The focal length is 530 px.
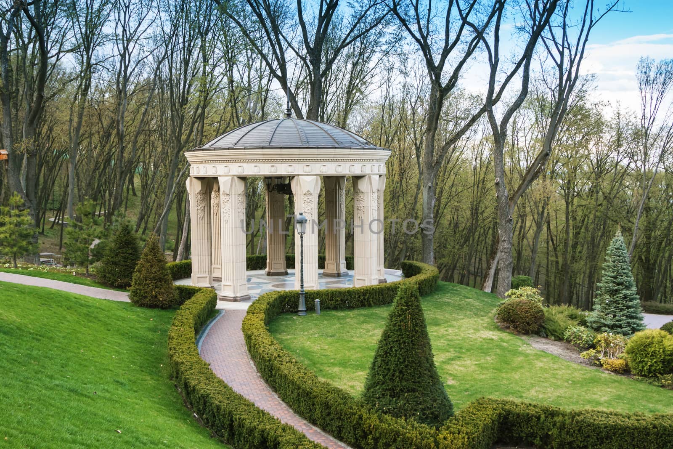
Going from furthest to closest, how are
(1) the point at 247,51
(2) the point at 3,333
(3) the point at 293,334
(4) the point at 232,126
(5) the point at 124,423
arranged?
(4) the point at 232,126
(1) the point at 247,51
(3) the point at 293,334
(2) the point at 3,333
(5) the point at 124,423

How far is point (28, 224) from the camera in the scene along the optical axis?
22625 mm

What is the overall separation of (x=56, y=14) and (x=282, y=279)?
53.8 ft

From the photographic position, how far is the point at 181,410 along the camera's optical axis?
10.4 m

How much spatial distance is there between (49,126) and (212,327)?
1065 inches

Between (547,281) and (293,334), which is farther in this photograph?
(547,281)

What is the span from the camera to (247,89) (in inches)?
1144

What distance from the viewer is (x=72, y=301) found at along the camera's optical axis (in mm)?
14867

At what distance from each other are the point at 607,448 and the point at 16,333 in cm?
1129

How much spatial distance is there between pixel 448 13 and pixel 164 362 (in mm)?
19876

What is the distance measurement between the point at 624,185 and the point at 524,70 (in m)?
15.7

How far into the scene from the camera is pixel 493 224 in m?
40.3

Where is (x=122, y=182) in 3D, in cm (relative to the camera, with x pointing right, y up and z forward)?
(-1296, 255, 3228)

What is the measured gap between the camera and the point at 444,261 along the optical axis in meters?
41.3

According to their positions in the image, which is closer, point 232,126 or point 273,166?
point 273,166

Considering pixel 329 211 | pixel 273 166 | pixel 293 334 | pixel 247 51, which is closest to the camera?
pixel 293 334

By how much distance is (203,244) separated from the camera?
21438 millimetres

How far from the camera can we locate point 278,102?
35062 millimetres

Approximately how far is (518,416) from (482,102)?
26.0 m

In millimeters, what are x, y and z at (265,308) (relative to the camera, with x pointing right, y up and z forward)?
(-2196, -2591, 16406)

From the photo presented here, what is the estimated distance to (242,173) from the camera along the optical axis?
19188 mm

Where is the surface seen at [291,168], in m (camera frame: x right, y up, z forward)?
(-1.61, 2.01, 19.09)
